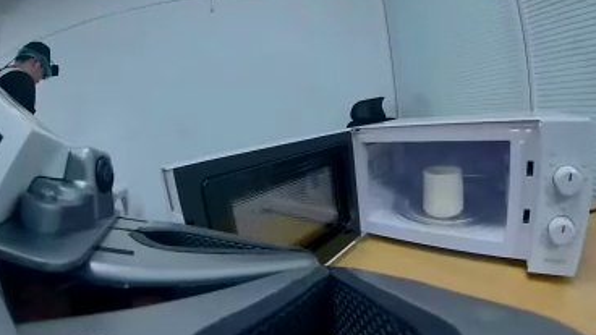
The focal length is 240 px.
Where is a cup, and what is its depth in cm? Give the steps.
Position in the image: (442, 190)
Edge pixels: (423, 192), (464, 192)
Size in the image = 464 - 423 = 41 px
Actual size ≈ 8.6 cm
Distance = focal length · actual size / size in the image = 240 · 8.6 / 41 = 50.3 cm
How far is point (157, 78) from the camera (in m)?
1.758
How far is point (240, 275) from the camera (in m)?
0.082
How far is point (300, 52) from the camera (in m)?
2.017
